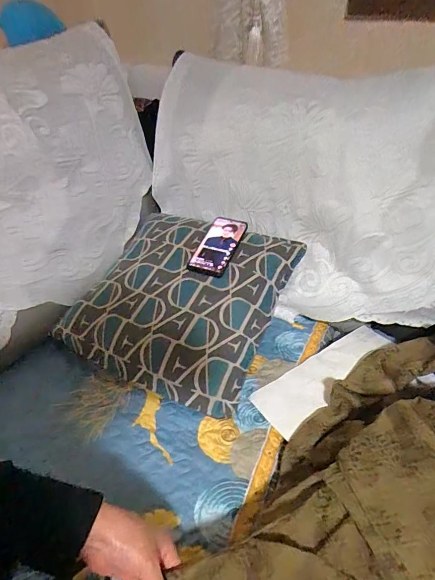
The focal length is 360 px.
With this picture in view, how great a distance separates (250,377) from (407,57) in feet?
3.52

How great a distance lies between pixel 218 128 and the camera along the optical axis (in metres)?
0.76

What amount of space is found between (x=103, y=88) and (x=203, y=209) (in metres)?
0.32

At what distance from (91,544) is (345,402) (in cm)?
41.8

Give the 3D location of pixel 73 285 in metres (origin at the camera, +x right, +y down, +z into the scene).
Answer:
(-0.296, -0.009, 0.734)

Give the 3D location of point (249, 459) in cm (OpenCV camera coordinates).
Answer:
(5.0, 26.5, 55.5)

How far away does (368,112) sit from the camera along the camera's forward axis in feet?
2.25

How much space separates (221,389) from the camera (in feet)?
1.89

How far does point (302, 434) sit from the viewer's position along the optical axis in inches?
22.31

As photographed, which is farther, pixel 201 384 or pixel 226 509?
pixel 201 384

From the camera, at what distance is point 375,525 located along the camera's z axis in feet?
1.31

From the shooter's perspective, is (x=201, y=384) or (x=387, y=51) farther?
(x=387, y=51)

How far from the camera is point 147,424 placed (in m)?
0.58

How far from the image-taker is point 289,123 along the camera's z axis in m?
0.71

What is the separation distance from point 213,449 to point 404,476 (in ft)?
0.87

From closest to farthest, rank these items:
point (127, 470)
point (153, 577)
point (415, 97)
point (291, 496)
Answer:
point (153, 577) < point (291, 496) < point (127, 470) < point (415, 97)

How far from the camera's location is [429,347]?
67.6 centimetres

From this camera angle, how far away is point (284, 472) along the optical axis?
0.54 meters

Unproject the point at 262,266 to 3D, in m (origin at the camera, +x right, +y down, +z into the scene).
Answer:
(0.086, -0.046, 0.691)

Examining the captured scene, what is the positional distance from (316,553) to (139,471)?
26.1cm

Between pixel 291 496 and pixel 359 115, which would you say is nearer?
pixel 291 496

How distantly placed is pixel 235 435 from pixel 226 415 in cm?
4.2

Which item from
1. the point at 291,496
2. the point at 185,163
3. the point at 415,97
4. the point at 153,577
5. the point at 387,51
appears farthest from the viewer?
the point at 387,51
